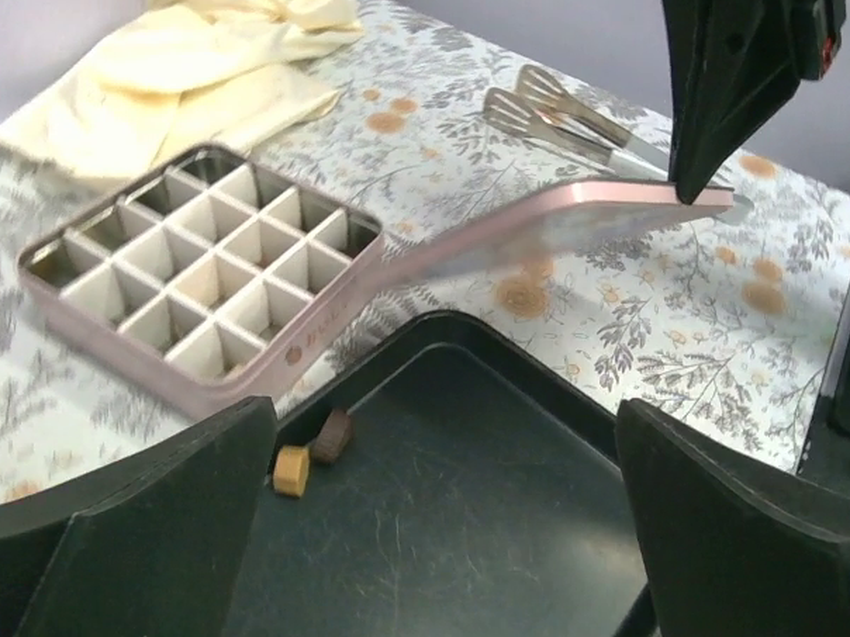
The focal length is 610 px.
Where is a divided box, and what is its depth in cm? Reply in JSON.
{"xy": [192, 281], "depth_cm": 39.9}
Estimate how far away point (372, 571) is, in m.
0.340
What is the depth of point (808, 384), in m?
0.473
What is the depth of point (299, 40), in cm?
65.0
